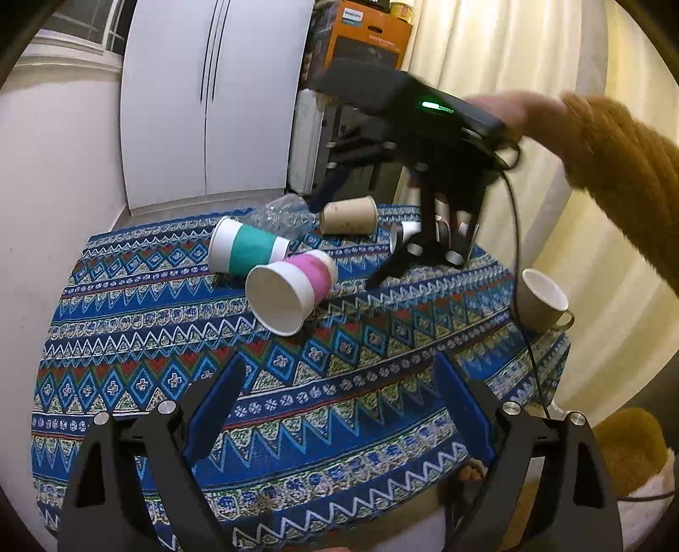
real length of the pink-banded cup seen at (293, 289)? I need it in cm. Answer in JSON.
Answer:
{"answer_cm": 9.9}
The brown paper cup seen at (349, 215) and the teal-banded cup seen at (246, 252): which one is nearer to the camera? Answer in JSON.
Answer:
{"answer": "teal-banded cup"}
Any idea how wide the pink-banded cup seen at (293, 289) is? I need it in cm. Answer in JSON.
Answer:
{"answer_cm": 6.7}
quick check: the pink-banded cup seen at (293, 289) or the white cabinet seen at (211, 101) closer to cam? Answer in JSON.
Answer:
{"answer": "pink-banded cup"}
